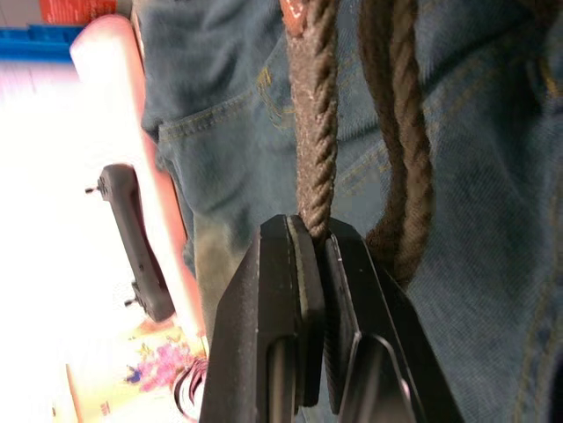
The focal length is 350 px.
Measured from the camera, is the spot at (474,144) farther than the spot at (345,309)? Answer: yes
In terms of distance to the camera, which is greater: the spot at (497,48) or the spot at (264,90)? Answer: the spot at (264,90)
How far does the spot at (426,91) lie from the point of view of this shot? Answer: 4.4 in
